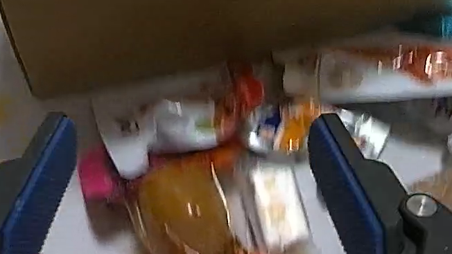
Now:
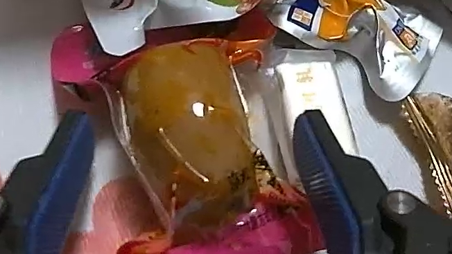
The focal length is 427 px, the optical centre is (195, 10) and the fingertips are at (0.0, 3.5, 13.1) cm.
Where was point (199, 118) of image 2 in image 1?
[191, 213]
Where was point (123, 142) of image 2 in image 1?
[140, 236]
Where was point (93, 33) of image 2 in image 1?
[109, 158]
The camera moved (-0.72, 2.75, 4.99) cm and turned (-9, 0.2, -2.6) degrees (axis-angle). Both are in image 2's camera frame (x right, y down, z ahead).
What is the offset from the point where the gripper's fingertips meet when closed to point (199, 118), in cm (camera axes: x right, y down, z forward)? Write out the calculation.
Same point in image 1: (191, 213)
Lens distortion: too large to triangulate
Estimated depth ≈ 10.8 cm
Right of the camera = (x - centre x) · depth / focal length = (199 - 195) · 10.8 / 427 = 0.1 cm
Down from the camera = (y - centre y) · depth / focal length = (118 - 10) · 10.8 / 427 = 2.7 cm
From the fingertips = (right, down, depth) - fingertips = (0.1, 2.7, 10.8) - (0.0, 3.5, 13.1) = (0.1, -0.8, -2.3) cm
If I closed now, would that point be between the fingertips? maybe
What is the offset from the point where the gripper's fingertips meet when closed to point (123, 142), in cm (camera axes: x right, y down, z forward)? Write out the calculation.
Same point in image 1: (140, 236)
Lens distortion: too large to triangulate
Estimated depth ≈ 11.8 cm
Right of the camera ≈ -2.1 cm
Down from the camera ≈ 3.8 cm
From the fingertips = (right, down, depth) - fingertips = (-2.1, 3.8, 11.8) - (0.0, 3.5, 13.1) = (-2.1, 0.3, -1.3) cm
If I closed now, would that point be between the fingertips? maybe
